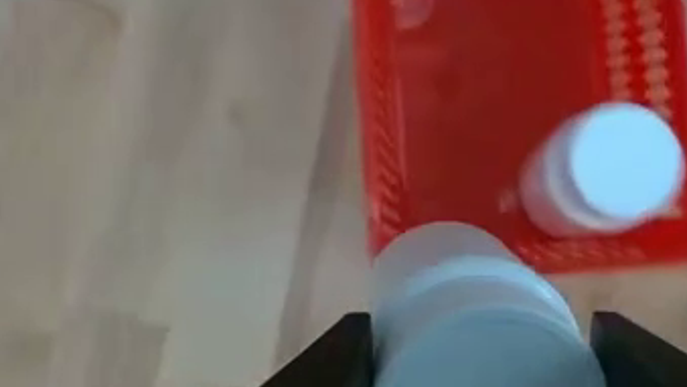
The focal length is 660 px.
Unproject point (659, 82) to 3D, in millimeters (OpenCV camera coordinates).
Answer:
(113, -40, 226)

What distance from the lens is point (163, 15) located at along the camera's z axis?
289mm

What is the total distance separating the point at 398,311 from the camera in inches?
3.92

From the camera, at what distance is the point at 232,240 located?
275 millimetres

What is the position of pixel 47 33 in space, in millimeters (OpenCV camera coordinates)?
(-119, -64, 292)

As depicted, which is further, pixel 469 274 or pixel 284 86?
pixel 284 86

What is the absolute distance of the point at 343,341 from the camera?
93 mm

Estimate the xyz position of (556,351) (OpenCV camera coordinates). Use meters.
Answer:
(0.030, 0.022, 0.088)

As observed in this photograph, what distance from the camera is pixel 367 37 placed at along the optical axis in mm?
224

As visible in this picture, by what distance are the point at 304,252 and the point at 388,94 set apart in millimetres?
71

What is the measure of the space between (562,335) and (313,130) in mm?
199

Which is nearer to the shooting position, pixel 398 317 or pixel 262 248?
pixel 398 317

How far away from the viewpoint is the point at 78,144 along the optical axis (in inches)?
11.23

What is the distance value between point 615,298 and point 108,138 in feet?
0.72

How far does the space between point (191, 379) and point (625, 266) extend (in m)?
0.17

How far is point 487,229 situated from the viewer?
264mm

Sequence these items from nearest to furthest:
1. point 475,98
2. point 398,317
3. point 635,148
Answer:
point 398,317
point 635,148
point 475,98

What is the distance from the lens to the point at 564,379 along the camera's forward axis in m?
0.09

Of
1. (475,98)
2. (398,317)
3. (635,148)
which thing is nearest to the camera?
(398,317)

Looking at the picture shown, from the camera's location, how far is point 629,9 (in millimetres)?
244

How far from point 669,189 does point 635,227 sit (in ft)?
0.07
